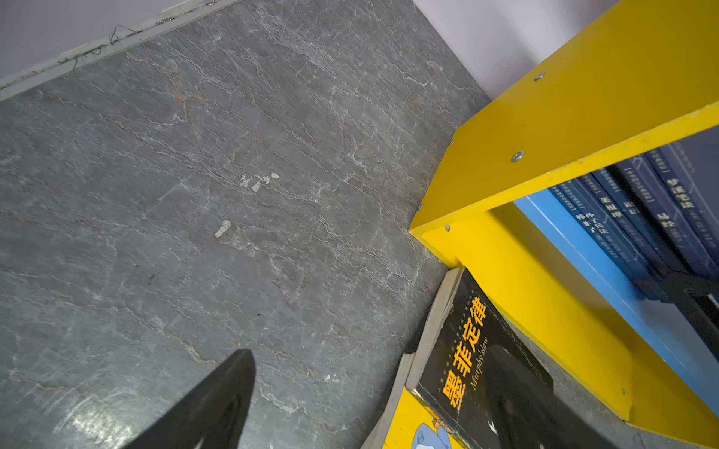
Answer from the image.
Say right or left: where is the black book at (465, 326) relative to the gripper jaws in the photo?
Right
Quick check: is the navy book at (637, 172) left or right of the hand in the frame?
Right
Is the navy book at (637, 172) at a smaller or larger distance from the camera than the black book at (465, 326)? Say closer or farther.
Closer
